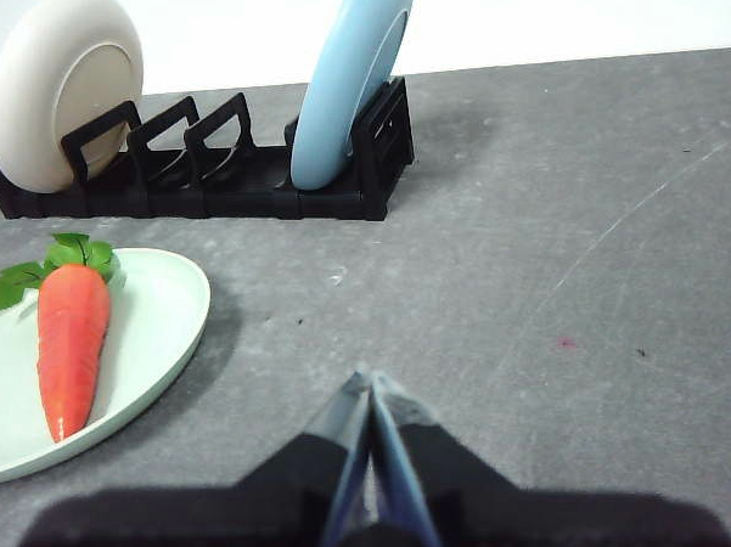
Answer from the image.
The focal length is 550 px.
Report the depth value at the spot at pixel (65, 154). Report lengths in cm. Round it. Don't use digits. fifty centimetres
From the camera, how far is the spot at pixel (483, 489)? Report lengths in cm. Round it. Don't use digits. eight centimetres
Can you estimate how far the spot at pixel (554, 430) is from the spot at pixel (65, 154)? Report lengths in cm. Round it. Don't use digits. forty-seven centimetres
